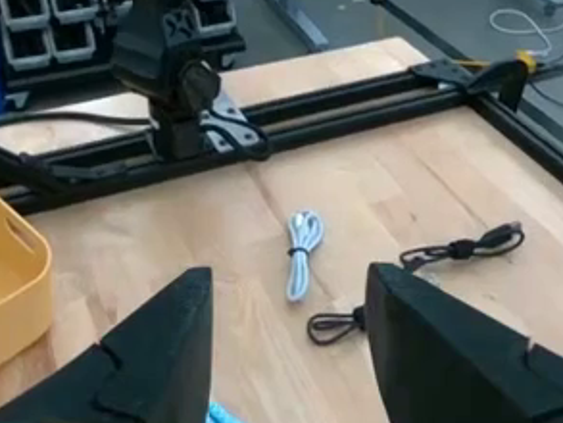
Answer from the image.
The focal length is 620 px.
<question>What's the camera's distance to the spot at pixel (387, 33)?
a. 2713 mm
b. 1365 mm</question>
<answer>a</answer>
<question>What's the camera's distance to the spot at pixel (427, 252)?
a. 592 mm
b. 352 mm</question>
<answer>a</answer>
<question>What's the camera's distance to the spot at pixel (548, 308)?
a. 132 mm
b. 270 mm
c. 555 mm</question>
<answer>c</answer>
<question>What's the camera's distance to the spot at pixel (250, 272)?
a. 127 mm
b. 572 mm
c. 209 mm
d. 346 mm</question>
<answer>b</answer>
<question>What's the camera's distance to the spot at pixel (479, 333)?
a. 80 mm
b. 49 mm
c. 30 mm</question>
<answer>a</answer>
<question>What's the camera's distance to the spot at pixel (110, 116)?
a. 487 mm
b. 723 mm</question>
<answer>b</answer>
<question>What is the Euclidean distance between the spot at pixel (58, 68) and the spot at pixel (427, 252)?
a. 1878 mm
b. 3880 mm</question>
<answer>a</answer>
